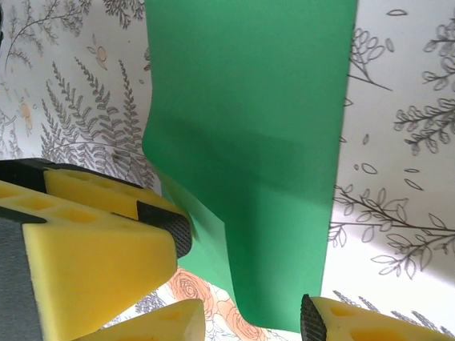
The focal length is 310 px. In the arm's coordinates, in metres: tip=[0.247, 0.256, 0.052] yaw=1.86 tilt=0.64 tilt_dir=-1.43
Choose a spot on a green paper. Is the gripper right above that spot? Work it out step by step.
Green paper: pixel (250, 72)
Spot straight below the gripper: (315, 251)
Gap right in the picture ≈ -0.029 m
Gap up in the picture ≈ 0.068 m
Picture right, in the arm's axes = (cos(yaw), sin(yaw)) = (cos(1.86), sin(1.86)) = (-0.285, 0.958)
Picture up, in the arm's axes = (-sin(yaw), cos(yaw)) = (-0.958, -0.285)
Move = gap right · picture right + gap up · picture up = -0.029 · (-0.285, 0.958) + 0.068 · (-0.958, -0.285) = (-0.057, -0.047) m
Target = tip + move = (0.247, 0.256) + (-0.057, -0.047) = (0.190, 0.209) m
Distance to move = √((-0.057)² + (-0.047)²) = 0.074 m
Lined up (within 0.02 m)? 0.074 ≥ 0.02, so no
